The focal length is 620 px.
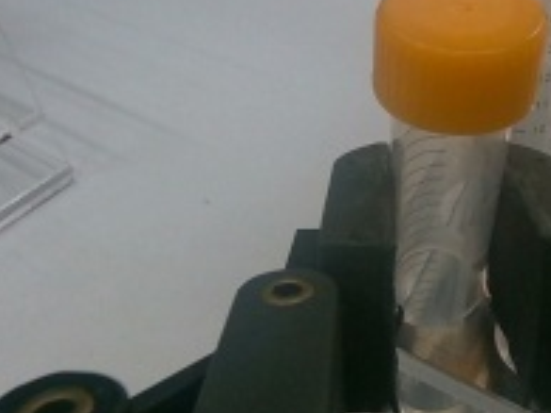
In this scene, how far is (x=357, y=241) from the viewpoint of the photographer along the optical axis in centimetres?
7.6

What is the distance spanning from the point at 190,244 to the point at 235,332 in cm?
16.6

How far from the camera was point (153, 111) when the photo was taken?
298 millimetres

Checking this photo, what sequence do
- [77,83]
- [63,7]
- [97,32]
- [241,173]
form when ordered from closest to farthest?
[241,173], [77,83], [97,32], [63,7]

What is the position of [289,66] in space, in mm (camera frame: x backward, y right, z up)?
(-312, 8, 70)

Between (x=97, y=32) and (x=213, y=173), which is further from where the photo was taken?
(x=97, y=32)

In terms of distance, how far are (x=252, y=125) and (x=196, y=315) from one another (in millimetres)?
102

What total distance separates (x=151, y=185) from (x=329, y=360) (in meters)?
0.207

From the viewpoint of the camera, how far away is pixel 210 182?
0.838 ft

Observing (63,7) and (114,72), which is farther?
(63,7)

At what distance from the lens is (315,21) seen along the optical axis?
1.126 ft

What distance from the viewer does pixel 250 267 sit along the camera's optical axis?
0.719 ft

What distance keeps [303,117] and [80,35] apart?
0.153 m

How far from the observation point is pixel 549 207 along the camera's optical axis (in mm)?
76

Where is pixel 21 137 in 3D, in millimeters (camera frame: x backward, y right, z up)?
(-292, -108, 30)

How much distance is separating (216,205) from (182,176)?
24 millimetres

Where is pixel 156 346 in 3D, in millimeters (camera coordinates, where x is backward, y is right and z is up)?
(-202, -35, -43)

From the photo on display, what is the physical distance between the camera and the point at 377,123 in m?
0.269

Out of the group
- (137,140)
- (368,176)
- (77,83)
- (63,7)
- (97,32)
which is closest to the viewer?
(368,176)

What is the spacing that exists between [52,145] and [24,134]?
18mm

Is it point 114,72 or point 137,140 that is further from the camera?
point 114,72

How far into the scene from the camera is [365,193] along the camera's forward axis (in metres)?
0.085

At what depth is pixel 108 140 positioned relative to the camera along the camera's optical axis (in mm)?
286
